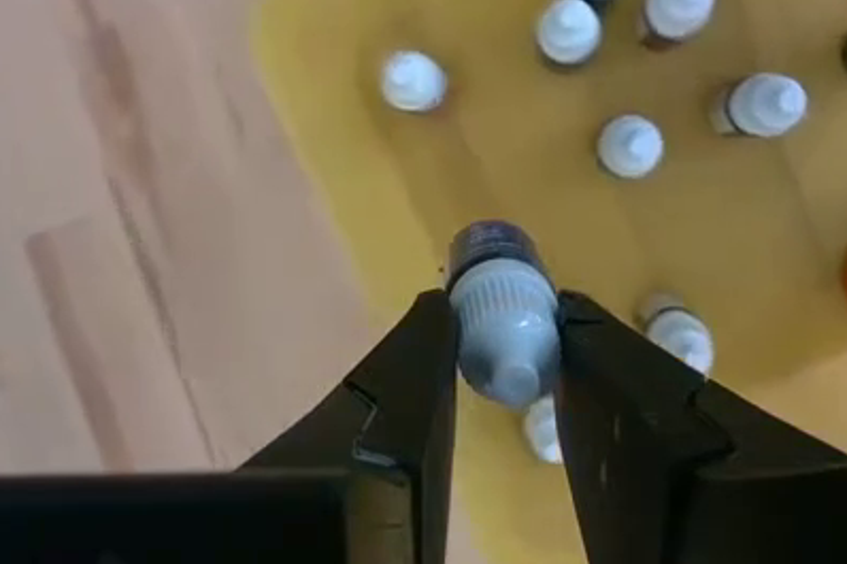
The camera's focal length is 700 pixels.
| the white cap at column 630, row 145 distance from viewpoint (meters) | 0.194 |
| the white cap at column 630, row 145 width estimate (meters) | 0.019 |
| the small white-capped bottle at column 758, row 109 camera depth (meters) | 0.190 |
